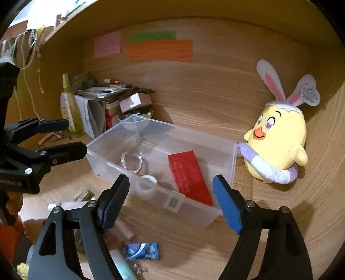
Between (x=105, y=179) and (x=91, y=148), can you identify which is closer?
(x=91, y=148)

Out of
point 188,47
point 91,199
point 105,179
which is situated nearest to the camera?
point 91,199

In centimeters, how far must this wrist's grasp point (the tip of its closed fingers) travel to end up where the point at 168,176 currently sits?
14.7

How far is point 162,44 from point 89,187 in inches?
15.75

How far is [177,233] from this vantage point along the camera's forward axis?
6.89 inches

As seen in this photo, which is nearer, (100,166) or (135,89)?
(100,166)

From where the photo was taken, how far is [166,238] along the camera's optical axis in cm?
16.8

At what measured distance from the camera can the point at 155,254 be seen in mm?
139

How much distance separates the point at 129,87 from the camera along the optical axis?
40.7cm

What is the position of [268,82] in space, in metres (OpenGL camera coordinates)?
(0.230, 0.141, -0.226)

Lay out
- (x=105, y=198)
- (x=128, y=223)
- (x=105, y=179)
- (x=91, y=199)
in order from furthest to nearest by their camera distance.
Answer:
1. (x=105, y=179)
2. (x=91, y=199)
3. (x=128, y=223)
4. (x=105, y=198)

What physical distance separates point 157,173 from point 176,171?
0.154 ft

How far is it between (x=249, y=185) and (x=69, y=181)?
409 mm

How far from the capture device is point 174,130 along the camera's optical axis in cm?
29.5

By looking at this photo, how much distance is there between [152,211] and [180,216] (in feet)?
0.164

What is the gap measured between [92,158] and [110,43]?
40.2 centimetres

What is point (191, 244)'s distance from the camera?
0.158 meters

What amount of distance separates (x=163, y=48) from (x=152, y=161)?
0.304 m

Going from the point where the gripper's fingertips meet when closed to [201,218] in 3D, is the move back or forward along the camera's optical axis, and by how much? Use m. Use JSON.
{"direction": "forward", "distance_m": 0.036}

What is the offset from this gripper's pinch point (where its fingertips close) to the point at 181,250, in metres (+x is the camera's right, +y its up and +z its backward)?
(0.015, -0.123, -0.021)

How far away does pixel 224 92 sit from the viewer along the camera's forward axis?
31.1 centimetres

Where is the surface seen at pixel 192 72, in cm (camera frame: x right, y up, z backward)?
(5.8, 18.8, -31.5)

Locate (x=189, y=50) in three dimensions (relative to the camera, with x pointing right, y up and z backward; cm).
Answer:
(5.0, 24.0, -28.3)

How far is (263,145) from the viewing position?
0.686ft

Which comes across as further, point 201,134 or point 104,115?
point 104,115

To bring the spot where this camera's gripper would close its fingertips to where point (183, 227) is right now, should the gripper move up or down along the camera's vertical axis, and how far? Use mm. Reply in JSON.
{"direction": "down", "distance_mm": 100}

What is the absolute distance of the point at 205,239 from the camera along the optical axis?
164mm
